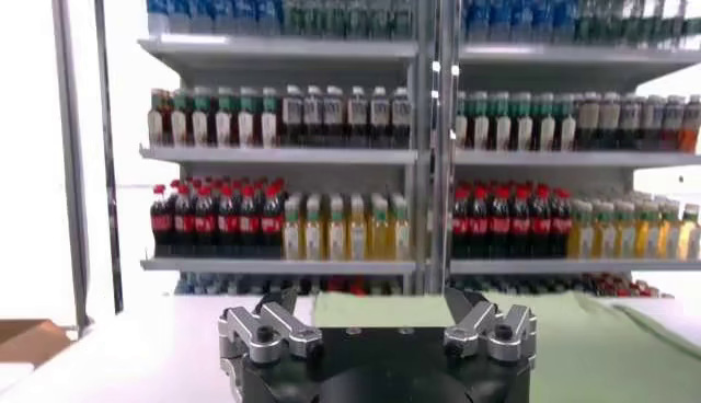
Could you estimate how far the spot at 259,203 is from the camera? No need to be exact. 90 cm
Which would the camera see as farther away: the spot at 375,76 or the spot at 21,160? the spot at 21,160
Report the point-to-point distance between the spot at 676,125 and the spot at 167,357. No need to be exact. 122 cm
